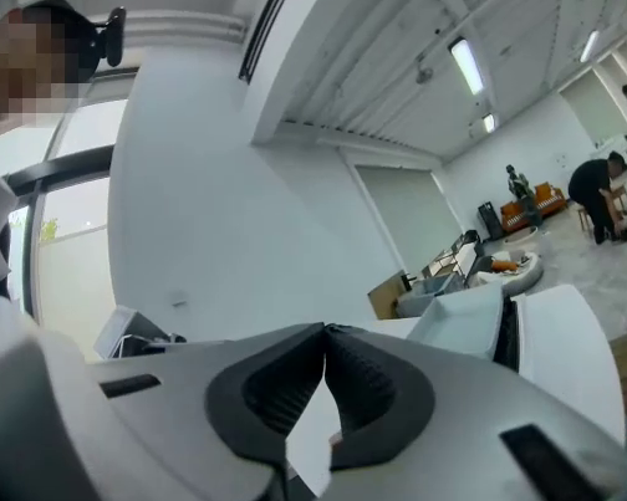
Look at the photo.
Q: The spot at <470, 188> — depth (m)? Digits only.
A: 4.16
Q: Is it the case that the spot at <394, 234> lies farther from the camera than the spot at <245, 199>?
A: Yes.
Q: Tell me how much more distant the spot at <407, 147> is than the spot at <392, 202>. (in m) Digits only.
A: 0.50
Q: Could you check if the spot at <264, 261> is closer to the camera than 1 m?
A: No.
